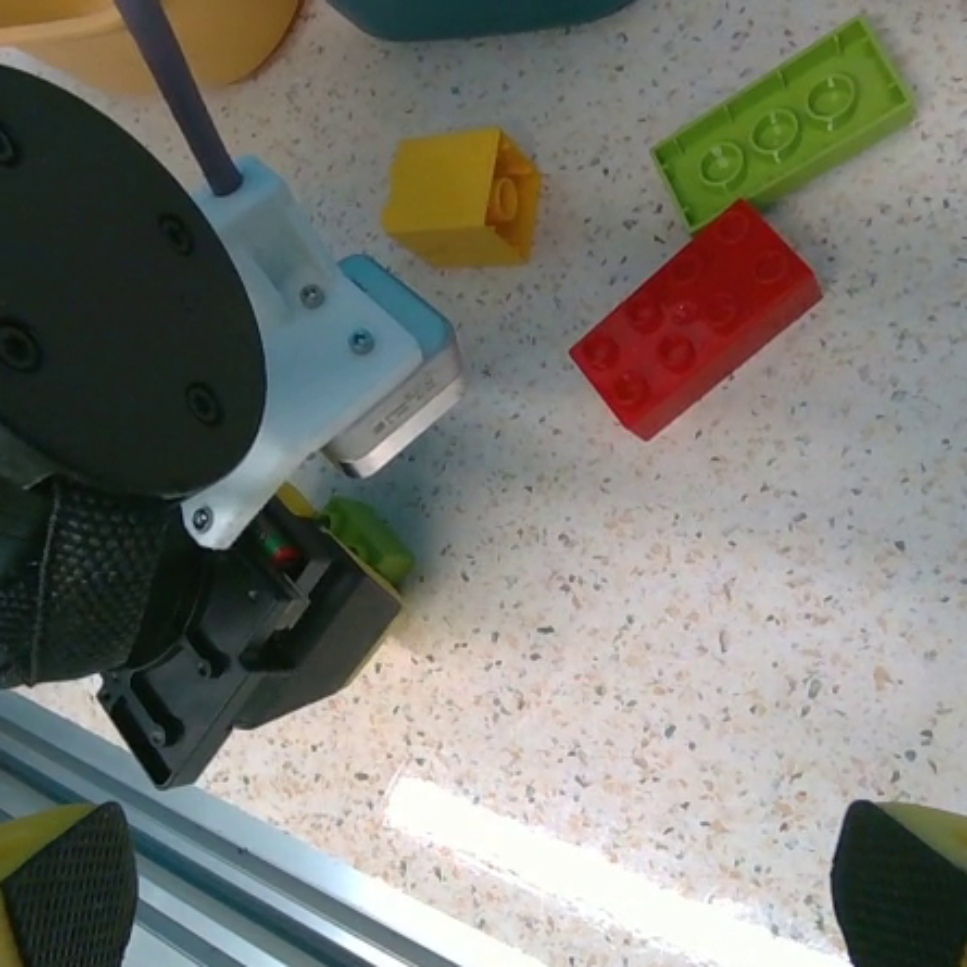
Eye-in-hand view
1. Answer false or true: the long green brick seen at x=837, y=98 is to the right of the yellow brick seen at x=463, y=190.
true
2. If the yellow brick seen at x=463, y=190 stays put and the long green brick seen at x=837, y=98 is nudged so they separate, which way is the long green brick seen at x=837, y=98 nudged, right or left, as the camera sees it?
right
